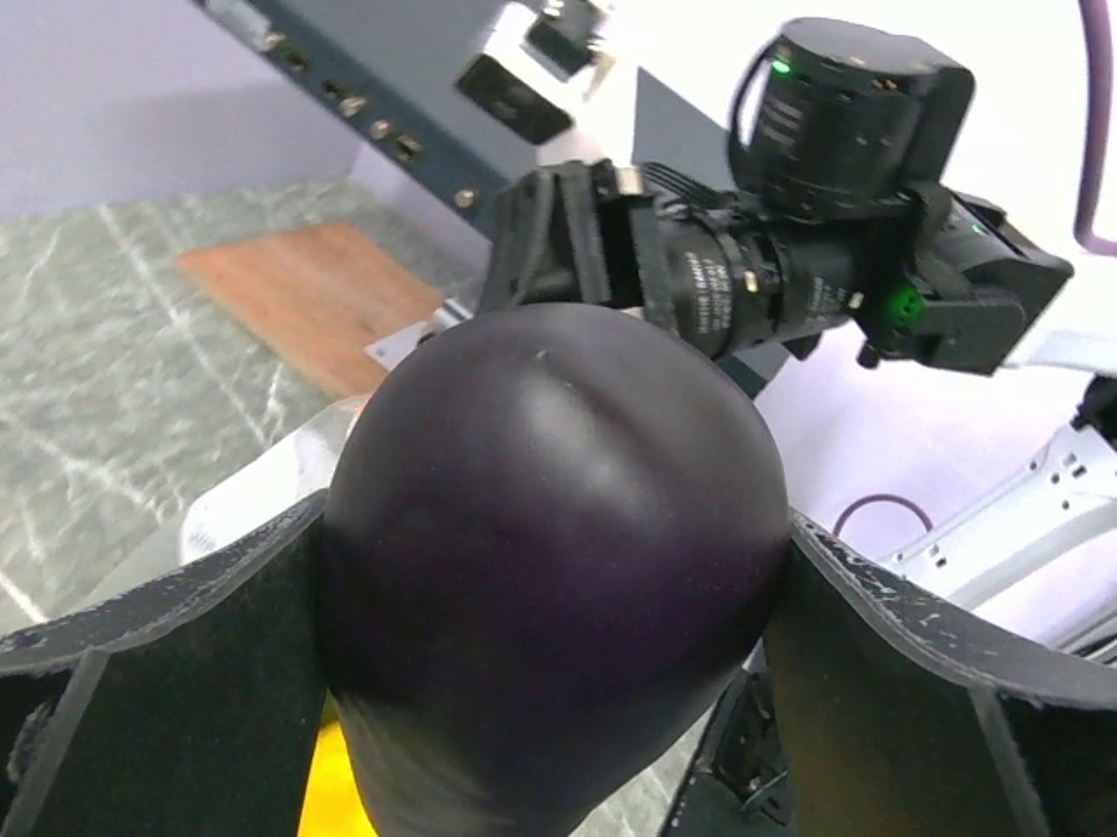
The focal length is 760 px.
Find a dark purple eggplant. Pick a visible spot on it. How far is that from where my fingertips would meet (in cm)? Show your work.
Where the fingertips would meet: at (558, 512), depth: about 14.9 cm
Dark purple eggplant: at (552, 541), depth: about 10.2 cm
Forward = object depth - fingertip depth = 10.2 - 14.9 = -4.7 cm
Right of the fingertips: about 0.1 cm
Down from the fingertips: about -0.2 cm
Total distance = sqrt(forward^2 + right^2 + down^2) = sqrt((-4.7)^2 + 0.1^2 + (-0.2)^2) = 4.7 cm
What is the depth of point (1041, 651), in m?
0.08
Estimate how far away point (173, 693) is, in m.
0.08
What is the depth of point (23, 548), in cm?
43.9
